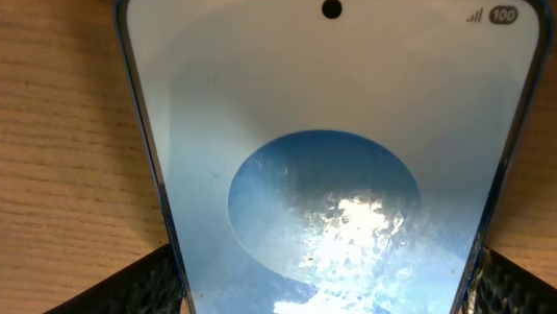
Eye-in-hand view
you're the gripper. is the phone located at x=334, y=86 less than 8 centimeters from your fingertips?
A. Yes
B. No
A
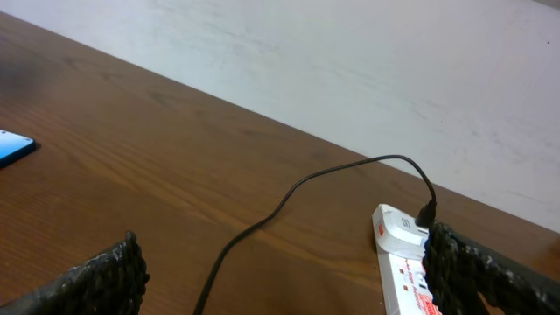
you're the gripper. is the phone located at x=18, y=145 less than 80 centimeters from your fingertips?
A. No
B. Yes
B
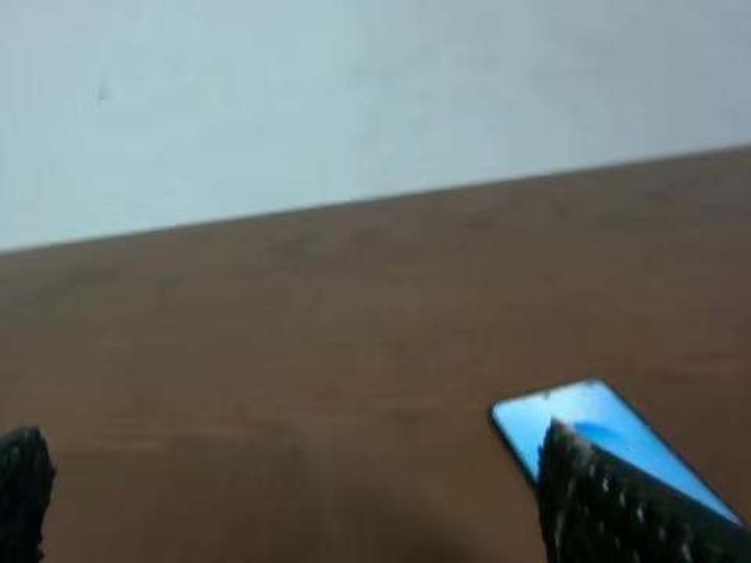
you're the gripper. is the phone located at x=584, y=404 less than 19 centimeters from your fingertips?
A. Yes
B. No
B
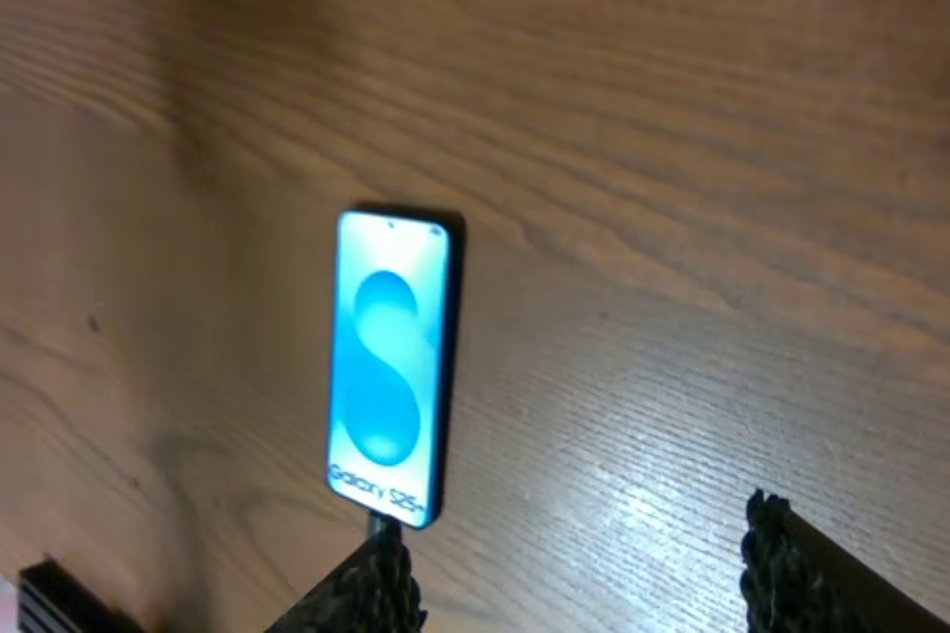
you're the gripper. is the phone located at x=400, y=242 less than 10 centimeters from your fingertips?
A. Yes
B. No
B
